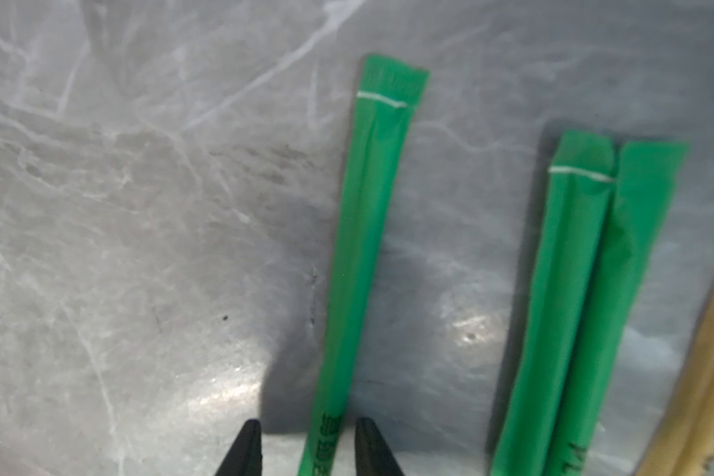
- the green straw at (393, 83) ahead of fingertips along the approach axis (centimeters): 2
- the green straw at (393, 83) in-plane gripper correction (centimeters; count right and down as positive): [2, -8]
